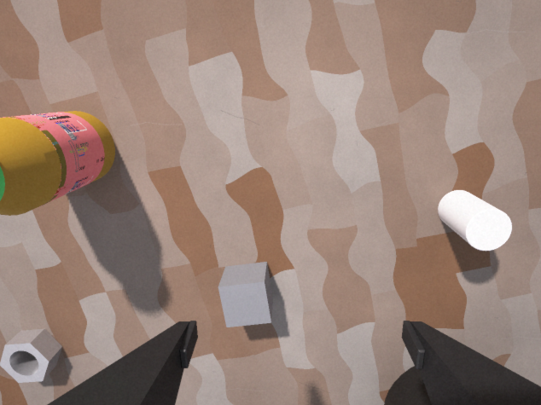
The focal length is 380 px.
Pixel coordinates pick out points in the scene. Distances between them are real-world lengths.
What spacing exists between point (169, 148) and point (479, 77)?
190mm

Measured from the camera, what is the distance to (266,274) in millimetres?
250

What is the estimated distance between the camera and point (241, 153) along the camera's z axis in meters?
0.241

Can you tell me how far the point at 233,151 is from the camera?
0.790 feet

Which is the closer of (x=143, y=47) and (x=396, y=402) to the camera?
(x=143, y=47)

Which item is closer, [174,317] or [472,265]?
[472,265]

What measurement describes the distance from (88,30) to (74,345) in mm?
220

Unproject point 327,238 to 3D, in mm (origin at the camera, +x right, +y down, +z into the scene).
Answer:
(38, 24, 254)

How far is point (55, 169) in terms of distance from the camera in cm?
18.2

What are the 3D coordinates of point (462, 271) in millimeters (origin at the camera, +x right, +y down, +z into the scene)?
(128, 46, 256)

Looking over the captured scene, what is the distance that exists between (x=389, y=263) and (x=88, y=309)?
215 mm

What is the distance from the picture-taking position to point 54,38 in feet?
0.745

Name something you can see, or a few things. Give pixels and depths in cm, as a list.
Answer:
- nut (25,361): 28.5 cm
- cylinder (474,220): 20.3 cm
- bottle (49,158): 17.7 cm
- cube (246,294): 23.6 cm

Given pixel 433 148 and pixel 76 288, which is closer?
pixel 433 148

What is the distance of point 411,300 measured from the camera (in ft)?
0.866

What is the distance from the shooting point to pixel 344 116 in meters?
0.232

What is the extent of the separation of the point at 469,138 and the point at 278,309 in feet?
0.545

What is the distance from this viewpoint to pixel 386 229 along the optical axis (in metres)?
0.250
